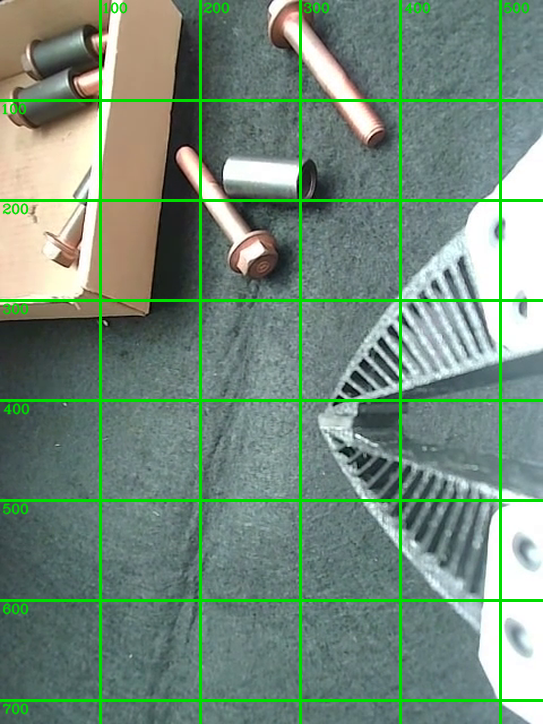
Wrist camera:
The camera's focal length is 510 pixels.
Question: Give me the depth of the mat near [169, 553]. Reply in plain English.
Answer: Roughly 8.5 inches from the viewpoint.

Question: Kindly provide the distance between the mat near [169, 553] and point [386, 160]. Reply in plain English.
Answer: Looks like 7.2 inches.

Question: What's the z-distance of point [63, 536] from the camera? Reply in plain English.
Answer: Point [63, 536] sits about 9.5 inches away.

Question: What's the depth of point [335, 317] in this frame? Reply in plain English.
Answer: It's about 7.8 inches away.

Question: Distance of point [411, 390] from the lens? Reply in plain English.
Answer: Approximately 4.2 inches.

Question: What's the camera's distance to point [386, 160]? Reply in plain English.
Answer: Looks like 7.9 inches.

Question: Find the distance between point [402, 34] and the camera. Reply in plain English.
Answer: It's roughly 8.3 inches from the lens.

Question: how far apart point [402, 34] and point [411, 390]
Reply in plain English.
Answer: I get 7.0 inches.

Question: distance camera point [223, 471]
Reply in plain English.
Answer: I'd estimate 8.3 inches.

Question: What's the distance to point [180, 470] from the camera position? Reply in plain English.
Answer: About 8.7 inches from the camera.

